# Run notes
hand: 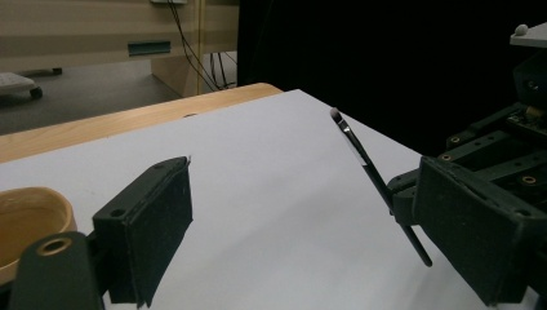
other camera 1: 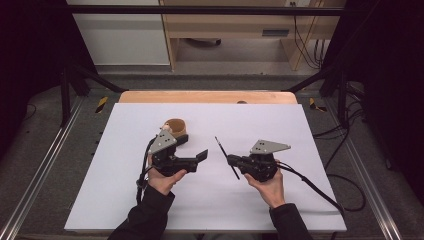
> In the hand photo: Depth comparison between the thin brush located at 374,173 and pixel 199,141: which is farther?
pixel 199,141
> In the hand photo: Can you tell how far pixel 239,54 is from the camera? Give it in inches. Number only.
57.9
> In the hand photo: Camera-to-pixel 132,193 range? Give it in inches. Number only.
2.9
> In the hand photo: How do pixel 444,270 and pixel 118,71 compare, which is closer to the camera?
pixel 444,270
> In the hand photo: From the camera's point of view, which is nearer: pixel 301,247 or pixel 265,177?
pixel 301,247
